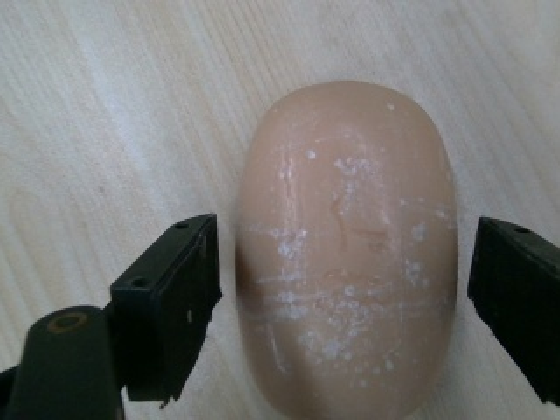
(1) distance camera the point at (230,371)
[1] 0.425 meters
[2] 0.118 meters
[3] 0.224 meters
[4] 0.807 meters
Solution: 2
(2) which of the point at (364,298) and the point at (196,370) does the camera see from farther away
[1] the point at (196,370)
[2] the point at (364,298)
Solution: 1
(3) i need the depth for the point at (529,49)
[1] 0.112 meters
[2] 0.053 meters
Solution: 1
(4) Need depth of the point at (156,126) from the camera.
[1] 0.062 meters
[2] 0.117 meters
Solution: 2
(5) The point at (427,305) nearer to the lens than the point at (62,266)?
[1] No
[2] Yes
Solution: 2
